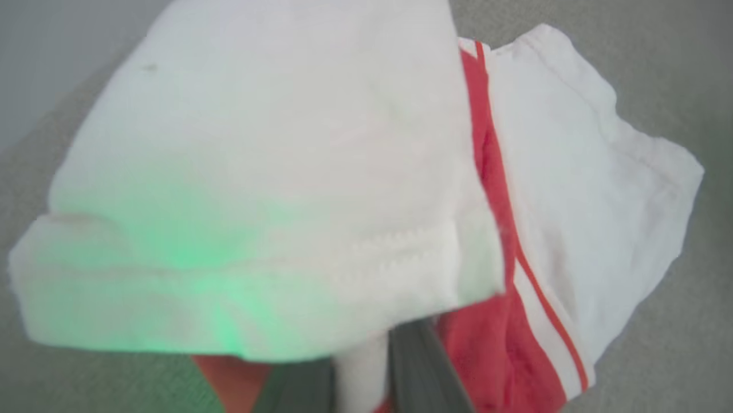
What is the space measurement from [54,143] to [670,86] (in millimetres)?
390

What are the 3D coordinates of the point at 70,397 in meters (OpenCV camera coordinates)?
(-0.109, 0.074, 0.096)

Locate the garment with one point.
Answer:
[258, 143]

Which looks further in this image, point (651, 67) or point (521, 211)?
point (651, 67)

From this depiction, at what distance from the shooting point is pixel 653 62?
0.641 ft

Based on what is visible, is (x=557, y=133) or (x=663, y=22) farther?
(x=663, y=22)

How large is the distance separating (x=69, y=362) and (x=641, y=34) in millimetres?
401

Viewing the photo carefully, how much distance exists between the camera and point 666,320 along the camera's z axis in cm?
13.5

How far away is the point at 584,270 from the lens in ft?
0.425

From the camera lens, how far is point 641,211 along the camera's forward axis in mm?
148

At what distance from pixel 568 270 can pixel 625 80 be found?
151 mm

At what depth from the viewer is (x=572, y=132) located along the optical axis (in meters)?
0.156

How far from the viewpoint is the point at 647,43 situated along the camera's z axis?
0.672 ft

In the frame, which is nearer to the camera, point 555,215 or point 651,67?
point 555,215

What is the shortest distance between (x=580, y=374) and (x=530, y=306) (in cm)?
3.3

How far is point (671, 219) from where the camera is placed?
0.148 meters

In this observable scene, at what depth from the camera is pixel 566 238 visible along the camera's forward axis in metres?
0.132

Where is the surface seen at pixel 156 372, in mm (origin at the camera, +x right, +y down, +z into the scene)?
(-78, 65, 102)
